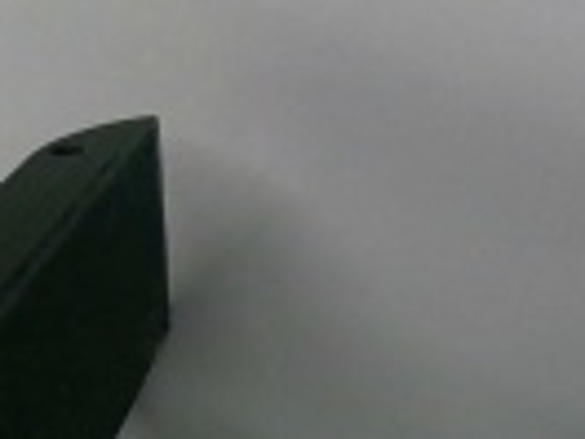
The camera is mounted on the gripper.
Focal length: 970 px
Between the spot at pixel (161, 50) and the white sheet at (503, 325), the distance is 5 cm.
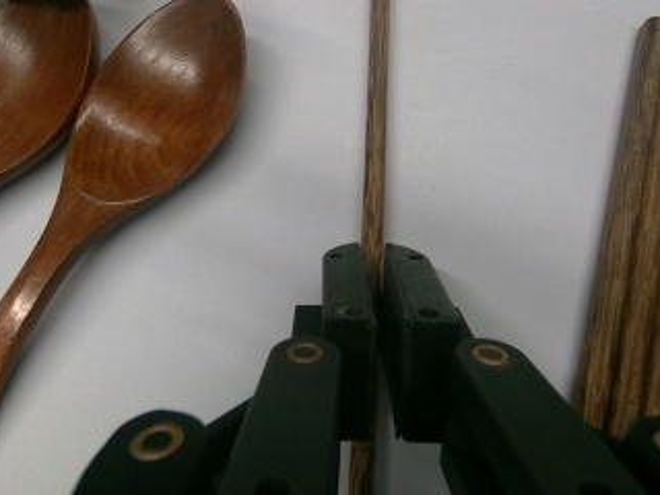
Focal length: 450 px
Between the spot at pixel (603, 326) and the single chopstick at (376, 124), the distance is 8 cm.
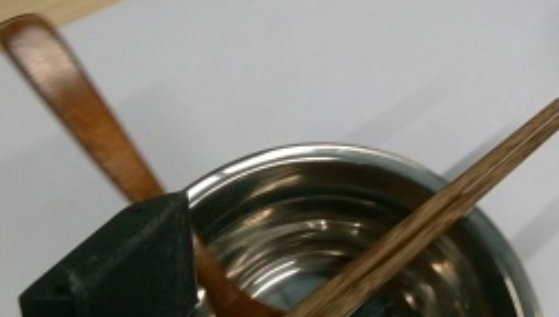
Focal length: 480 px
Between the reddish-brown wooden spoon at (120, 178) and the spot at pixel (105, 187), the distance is 8 cm.
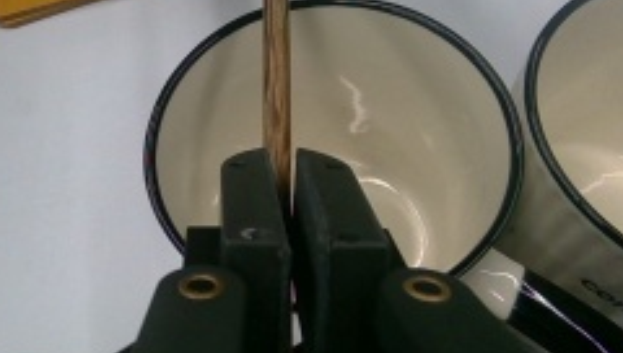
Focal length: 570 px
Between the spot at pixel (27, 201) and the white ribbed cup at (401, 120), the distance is 17 cm.
